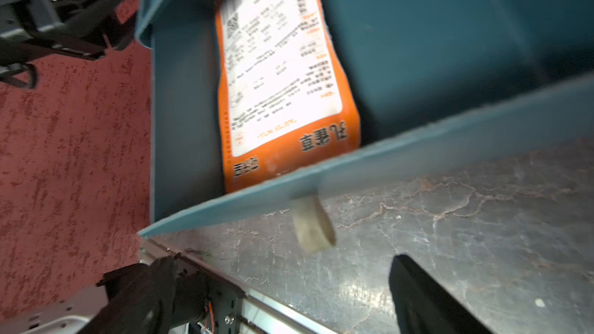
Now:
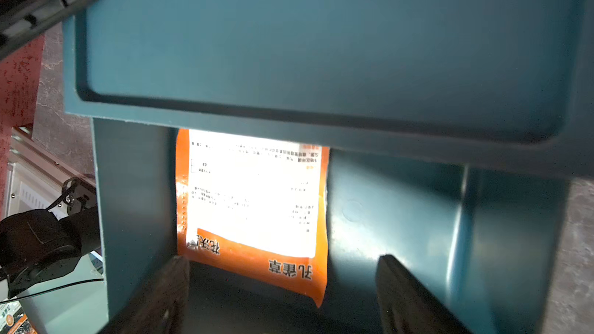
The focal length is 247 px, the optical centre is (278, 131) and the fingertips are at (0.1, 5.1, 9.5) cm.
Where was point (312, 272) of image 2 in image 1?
[346, 128]
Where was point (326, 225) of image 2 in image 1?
[341, 62]
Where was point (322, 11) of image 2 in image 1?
out of view
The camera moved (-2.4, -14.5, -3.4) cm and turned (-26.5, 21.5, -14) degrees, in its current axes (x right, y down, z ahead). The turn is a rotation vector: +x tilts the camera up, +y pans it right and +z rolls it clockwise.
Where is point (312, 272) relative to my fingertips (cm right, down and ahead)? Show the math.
Match in image 1: (346, 128)
Lens distortion: small
Without the rotation = (346, 128) rotated by (26.5, -21.5, 14) degrees = (267, 13)
Disparity in y = 13 - 272 = -259 px
Pixels from centre = 13 - 131 = -118 px
Depth = (focal length * move down - pixels from centre * move ahead) / disparity = (247 * (-14.5) - (-118) * (-3.4)) / (-259) = (-3581.5 - 401.2) / (-259) = -3982.7 / (-259) = 15.4 cm
Right of the camera ~ 2.1 cm
Down from the camera ~ 8.2 cm
Offset = (right, down, depth) - fingertips = (2.1, 8.2, 15.4) - (0.1, 5.1, 9.5) = (2.0, 3.1, 5.9) cm
Would the fingertips close on that exact spot? no
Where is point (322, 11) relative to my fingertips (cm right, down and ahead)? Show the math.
Match in image 1: out of view, so can't triangulate
Depth by eye ~ 7.6 cm
Right of the camera ~ 1.4 cm
Down from the camera ~ -3.4 cm
Offset = (right, down, depth) - fingertips = (1.4, -3.4, 7.6) - (0.1, 5.1, 9.5) = (1.3, -8.5, -1.9) cm
Would the fingertips close on that exact spot? no
